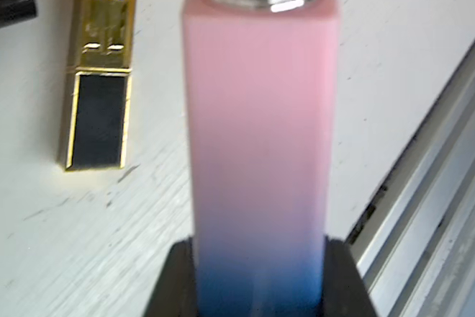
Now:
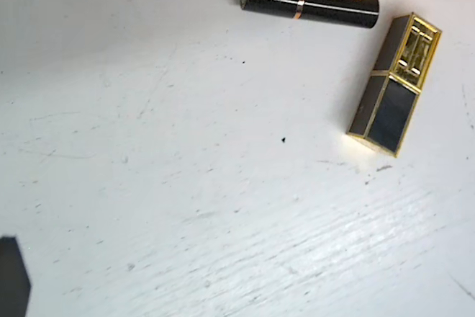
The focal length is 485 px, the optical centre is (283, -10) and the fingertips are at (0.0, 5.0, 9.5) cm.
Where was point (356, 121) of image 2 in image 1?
[61, 145]
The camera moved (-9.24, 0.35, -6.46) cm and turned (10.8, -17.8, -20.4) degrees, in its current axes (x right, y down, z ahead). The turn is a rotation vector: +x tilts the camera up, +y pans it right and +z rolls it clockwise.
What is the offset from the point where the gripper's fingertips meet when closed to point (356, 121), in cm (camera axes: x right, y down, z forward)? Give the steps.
In image 1: (61, 145)
Lens distortion: small
Corrected for the turn = (61, 145) rotated by (-10.8, 17.8, 20.4) degrees = (162, 169)
Shift in x = 162 - 356 = -194 px
Pixels from centre = 162 - 283 = -121 px
Depth = (focal length * move right - pixels from centre * move ahead) / shift = (485 * (-9.24) - (-121) * (-6.46)) / (-194) = (-4481.4 - 781.66) / (-194) = -5263.06 / (-194) = 27.1 cm
Right of the camera ≈ 4.1 cm
Down from the camera ≈ 6.9 cm
Offset = (right, down, depth) - fingertips = (4.1, 6.9, 27.1) - (0.0, 5.0, 9.5) = (4.1, 1.9, 17.6) cm
Between the fingers? no
